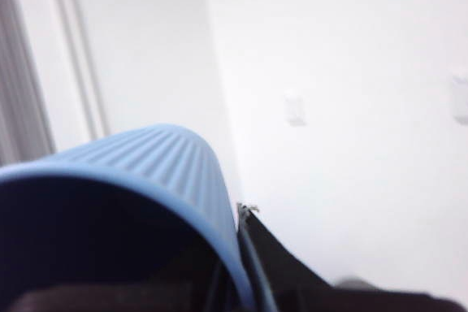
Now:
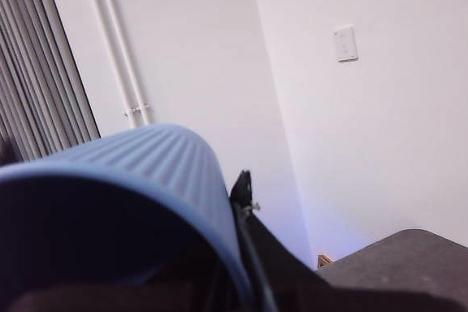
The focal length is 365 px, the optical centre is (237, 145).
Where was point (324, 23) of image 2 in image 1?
[277, 88]
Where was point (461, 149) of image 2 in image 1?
[385, 207]
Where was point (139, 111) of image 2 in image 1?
hidden
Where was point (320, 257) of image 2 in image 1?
hidden
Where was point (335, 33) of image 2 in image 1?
[286, 98]
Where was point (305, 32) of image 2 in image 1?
[261, 94]
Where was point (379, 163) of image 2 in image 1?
[321, 214]
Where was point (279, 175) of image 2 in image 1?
hidden
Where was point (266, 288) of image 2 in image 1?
on the gripper
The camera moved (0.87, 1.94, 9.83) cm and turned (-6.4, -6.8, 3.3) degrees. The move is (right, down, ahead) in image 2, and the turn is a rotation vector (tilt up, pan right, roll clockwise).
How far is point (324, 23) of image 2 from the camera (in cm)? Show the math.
In image 1: (277, 88)
Lens distortion: small
With the camera's turn undone = (277, 88) rotated by (6.4, 6.8, -3.3) degrees = (318, 40)
Disparity in y = 40 − 23 = 17 px
Pixels from centre = 40 − 145 = -105 px
Depth = (focal length × move down − pixels from centre × move ahead) ÷ disparity = (365 × 1.94 − (-105) × 9.83) ÷ 17 = (708.1 − (-1032.15)) ÷ 17 = 1740.25 ÷ 17 = 102.4 cm
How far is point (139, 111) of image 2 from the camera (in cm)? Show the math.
In image 1: hidden, so can't triangulate
Depth ≈ 135.7 cm
